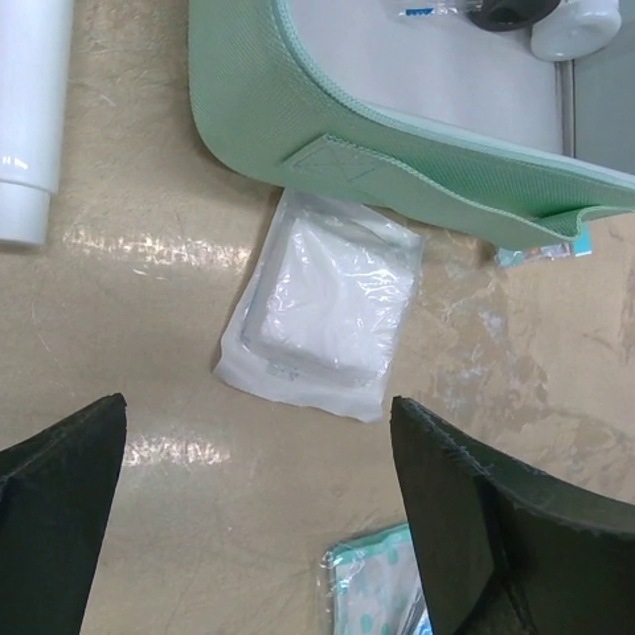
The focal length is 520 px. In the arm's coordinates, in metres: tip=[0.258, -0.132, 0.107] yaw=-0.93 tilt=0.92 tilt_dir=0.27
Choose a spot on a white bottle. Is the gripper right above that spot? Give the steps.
White bottle: pixel (19, 36)
Spot straight below the gripper: (172, 374)
Gap right in the image ≈ -0.064 m
Gap up in the image ≈ 0.121 m
Image right, in the arm's axes = (cos(yaw), sin(yaw)) = (cos(-0.93), sin(-0.93)) = (0.598, -0.802)
Image up, in the arm's axes = (-sin(yaw), cos(yaw)) = (0.802, 0.598)
Move = gap right × image right + gap up × image up = -0.064 × (0.598, -0.802) + 0.121 × (0.802, 0.598) = (0.059, 0.124) m
Goal = tip + move = (0.258, -0.132) + (0.059, 0.124) = (0.317, -0.008) m
Distance to move = √(0.059² + 0.124²) = 0.137 m
Lined up (within 0.02 m)? 0.137 ≥ 0.02, so no
